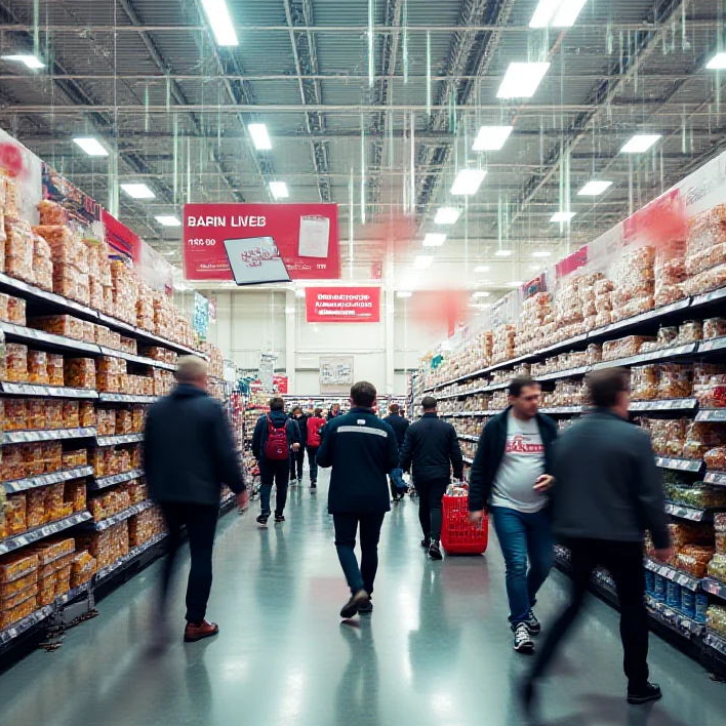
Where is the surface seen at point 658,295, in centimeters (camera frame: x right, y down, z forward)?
(185, -42, 471)

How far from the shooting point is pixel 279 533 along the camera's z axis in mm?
8934

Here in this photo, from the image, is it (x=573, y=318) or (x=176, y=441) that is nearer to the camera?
(x=176, y=441)

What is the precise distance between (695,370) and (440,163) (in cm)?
1392

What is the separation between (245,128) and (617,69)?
7086mm

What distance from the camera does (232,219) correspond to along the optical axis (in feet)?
32.2

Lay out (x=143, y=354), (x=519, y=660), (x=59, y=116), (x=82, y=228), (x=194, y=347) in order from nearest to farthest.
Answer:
(x=519, y=660) < (x=82, y=228) < (x=143, y=354) < (x=194, y=347) < (x=59, y=116)

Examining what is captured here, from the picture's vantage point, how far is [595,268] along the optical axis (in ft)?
22.8

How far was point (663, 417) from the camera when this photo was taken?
5265 millimetres

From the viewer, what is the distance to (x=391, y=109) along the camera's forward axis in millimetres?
13056

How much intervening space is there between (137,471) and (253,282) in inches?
134

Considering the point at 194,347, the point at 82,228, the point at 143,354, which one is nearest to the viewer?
the point at 82,228

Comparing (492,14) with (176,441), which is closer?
(176,441)

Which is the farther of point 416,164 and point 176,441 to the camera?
point 416,164

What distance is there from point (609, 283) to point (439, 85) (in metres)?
8.45

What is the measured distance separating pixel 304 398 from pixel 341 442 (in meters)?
22.9

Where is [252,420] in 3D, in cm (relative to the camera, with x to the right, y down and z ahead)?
(-232, 122, 1603)

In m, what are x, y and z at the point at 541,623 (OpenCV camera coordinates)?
(1.17, 1.71, 4.95)

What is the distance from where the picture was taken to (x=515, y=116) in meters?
13.7

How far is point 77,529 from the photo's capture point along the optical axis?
213 inches

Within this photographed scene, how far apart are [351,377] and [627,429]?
84.6ft

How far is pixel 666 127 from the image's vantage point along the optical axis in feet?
49.9

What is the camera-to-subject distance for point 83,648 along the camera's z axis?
14.4 feet
